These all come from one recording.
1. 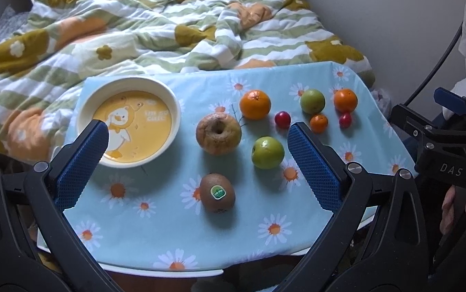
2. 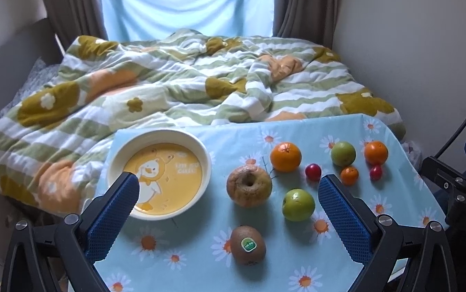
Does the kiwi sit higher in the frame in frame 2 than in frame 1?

No

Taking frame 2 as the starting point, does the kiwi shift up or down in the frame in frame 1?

Up

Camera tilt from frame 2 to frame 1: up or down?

Down

